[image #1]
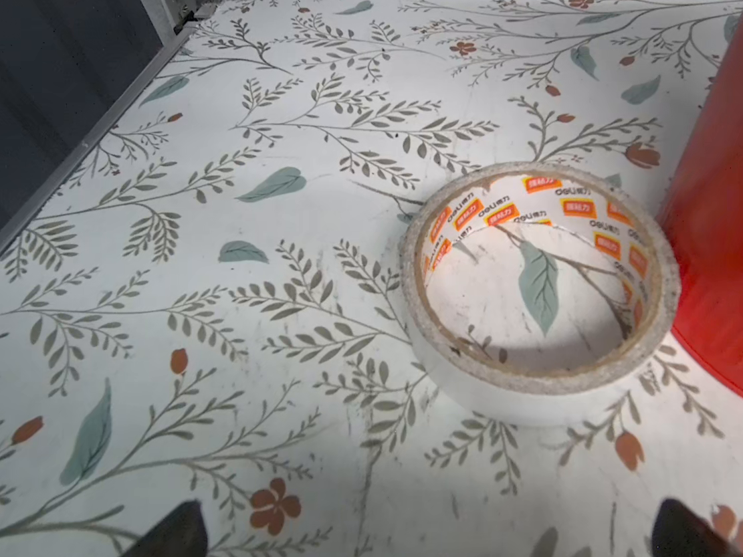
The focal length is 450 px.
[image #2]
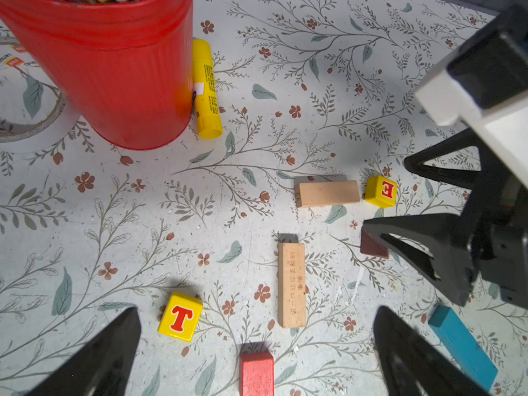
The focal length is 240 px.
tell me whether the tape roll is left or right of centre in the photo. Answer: left
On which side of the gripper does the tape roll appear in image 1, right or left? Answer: right
